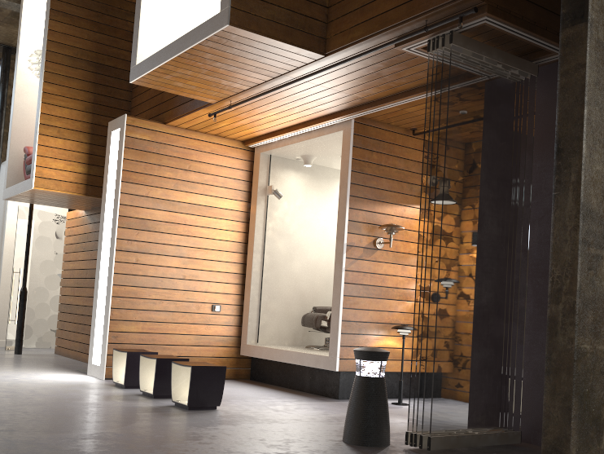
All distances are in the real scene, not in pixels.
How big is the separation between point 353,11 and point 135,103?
4.60 metres

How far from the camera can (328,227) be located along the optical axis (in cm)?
989

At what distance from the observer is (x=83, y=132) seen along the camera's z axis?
9440 millimetres

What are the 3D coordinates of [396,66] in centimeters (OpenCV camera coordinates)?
(81, -137, 625)

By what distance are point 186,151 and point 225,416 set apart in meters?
3.95

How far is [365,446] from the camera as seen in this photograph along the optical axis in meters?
5.03

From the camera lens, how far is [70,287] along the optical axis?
36.7 feet

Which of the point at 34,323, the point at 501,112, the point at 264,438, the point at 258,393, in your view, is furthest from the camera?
the point at 34,323

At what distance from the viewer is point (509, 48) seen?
567 cm

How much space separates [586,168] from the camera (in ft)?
10.7

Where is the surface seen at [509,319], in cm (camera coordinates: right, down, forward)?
(157, 70, 543)

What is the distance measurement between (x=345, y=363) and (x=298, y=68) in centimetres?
309

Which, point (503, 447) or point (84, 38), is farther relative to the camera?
point (84, 38)

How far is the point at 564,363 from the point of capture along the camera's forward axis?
126 inches

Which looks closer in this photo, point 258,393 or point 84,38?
point 258,393

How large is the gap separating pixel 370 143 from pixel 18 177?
5.35 metres

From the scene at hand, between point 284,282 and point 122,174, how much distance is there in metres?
2.49

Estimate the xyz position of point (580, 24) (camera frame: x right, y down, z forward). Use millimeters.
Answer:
(1285, -932, 3366)

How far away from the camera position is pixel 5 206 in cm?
1239

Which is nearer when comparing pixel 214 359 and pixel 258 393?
pixel 258 393

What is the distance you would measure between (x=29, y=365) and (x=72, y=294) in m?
1.89

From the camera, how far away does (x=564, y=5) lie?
11.3 ft

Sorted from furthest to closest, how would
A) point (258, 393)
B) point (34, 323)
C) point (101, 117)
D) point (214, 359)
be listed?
point (34, 323)
point (101, 117)
point (214, 359)
point (258, 393)
